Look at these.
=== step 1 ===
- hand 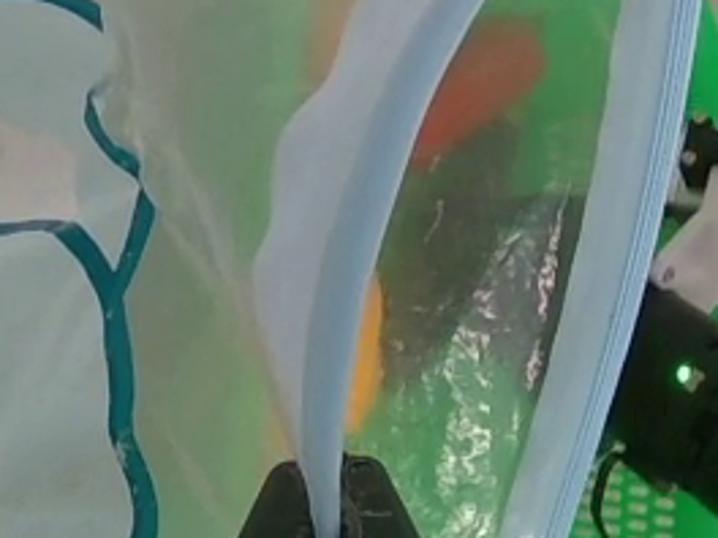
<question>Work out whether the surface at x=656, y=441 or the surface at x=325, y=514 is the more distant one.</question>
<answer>The surface at x=656, y=441</answer>
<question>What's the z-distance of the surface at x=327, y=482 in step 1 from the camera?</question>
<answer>About 3.4in</answer>
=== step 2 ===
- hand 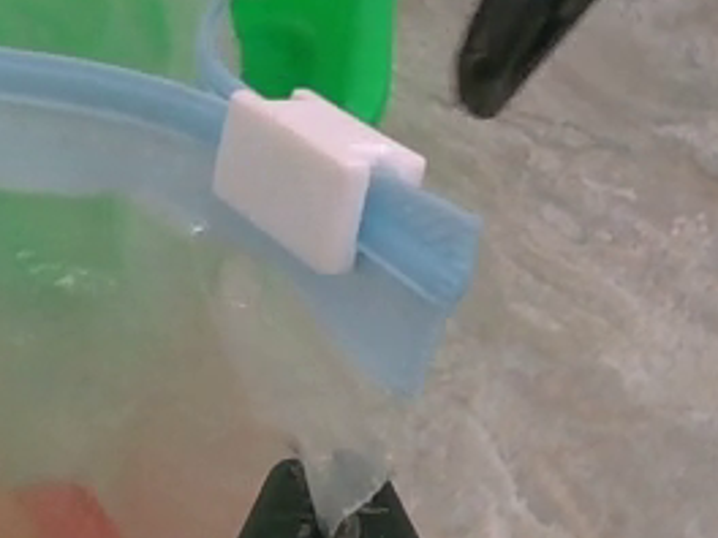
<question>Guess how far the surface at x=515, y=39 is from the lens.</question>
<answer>About 3.9in</answer>
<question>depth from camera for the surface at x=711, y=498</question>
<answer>About 15.0in</answer>
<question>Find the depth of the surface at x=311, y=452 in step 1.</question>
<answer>About 3.7in</answer>
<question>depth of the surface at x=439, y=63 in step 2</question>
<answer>About 21.5in</answer>
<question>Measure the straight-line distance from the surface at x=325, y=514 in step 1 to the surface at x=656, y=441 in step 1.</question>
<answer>About 12.0in</answer>
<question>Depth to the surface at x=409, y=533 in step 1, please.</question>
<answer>About 3.2in</answer>
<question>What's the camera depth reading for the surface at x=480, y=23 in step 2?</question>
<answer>About 4.0in</answer>
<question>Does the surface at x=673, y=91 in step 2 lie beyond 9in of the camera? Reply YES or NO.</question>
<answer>YES</answer>
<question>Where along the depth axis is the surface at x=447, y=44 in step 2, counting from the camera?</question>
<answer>About 21.9in</answer>
